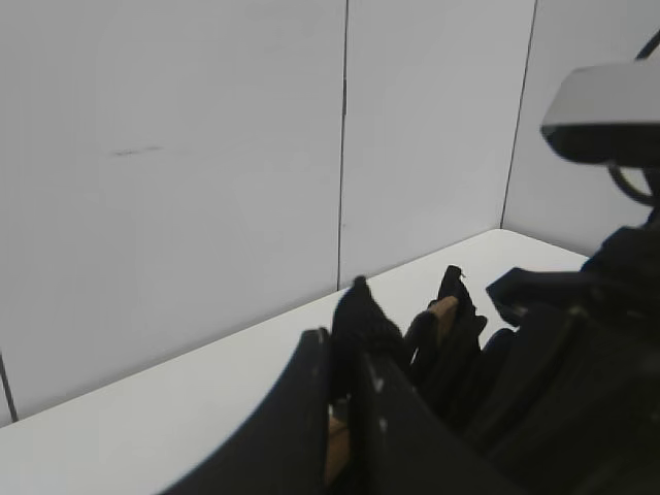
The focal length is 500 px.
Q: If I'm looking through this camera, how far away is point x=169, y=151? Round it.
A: About 48 cm from the camera.
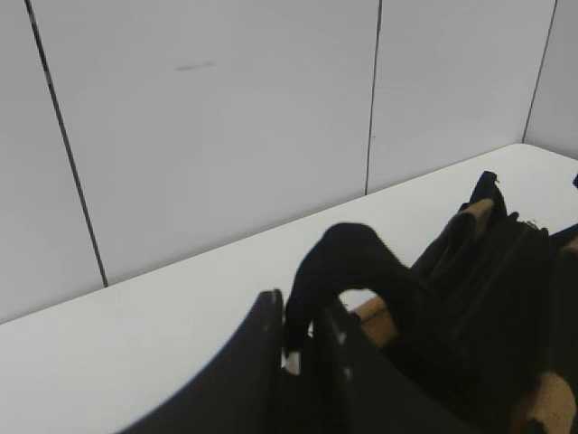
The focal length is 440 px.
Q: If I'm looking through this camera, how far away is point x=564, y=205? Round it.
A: About 62 cm from the camera.
